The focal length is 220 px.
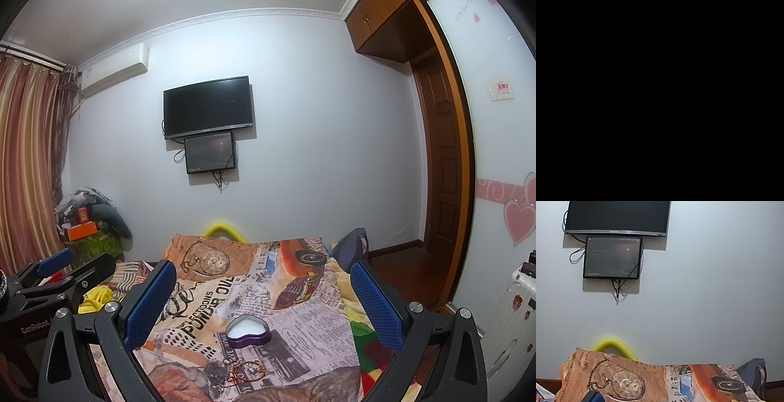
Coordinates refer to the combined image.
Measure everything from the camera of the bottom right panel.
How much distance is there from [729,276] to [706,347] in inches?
23.93

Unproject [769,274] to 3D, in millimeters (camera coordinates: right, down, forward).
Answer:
(935, -255, 1749)

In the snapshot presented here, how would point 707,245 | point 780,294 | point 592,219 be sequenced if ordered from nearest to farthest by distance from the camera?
1. point 592,219
2. point 707,245
3. point 780,294

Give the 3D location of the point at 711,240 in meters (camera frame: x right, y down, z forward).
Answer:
(0.382, -0.482, 1.652)

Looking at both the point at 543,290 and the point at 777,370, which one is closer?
the point at 543,290

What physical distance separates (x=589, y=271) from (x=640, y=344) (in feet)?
2.130

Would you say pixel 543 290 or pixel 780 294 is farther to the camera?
pixel 780 294

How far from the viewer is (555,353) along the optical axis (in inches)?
61.43

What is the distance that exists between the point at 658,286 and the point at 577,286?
1.972ft

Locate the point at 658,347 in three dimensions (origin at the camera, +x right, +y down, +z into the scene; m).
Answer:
(-0.011, 0.345, 1.669)

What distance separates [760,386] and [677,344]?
0.737m

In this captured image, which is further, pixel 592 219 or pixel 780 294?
pixel 780 294

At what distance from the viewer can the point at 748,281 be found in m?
1.726

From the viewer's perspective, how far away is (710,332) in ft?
5.643

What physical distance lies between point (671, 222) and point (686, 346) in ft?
3.164

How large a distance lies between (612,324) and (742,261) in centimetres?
112.5

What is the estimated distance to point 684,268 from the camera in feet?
5.396

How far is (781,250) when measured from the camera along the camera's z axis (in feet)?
5.734

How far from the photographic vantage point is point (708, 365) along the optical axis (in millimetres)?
1016

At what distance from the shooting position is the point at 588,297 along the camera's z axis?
5.147ft

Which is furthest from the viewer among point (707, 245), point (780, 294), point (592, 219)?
point (780, 294)

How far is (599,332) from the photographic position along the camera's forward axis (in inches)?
62.97

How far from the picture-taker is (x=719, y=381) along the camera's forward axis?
89.3cm
